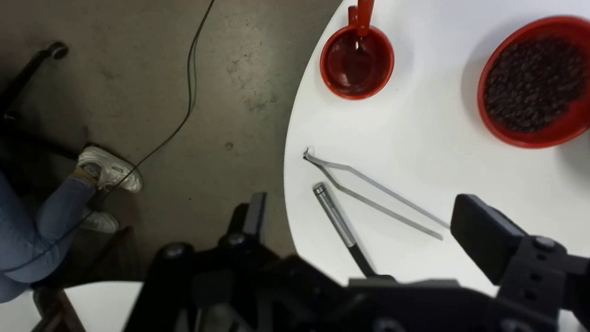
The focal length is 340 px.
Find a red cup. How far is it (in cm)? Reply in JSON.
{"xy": [355, 77], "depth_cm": 47.2}
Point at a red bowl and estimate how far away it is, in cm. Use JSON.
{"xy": [566, 26], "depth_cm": 40.5}
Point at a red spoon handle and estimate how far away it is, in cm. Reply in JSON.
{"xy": [361, 26], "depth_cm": 39.3}
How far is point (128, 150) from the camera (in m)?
1.465
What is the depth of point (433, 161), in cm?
53.4
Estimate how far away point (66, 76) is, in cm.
139.2
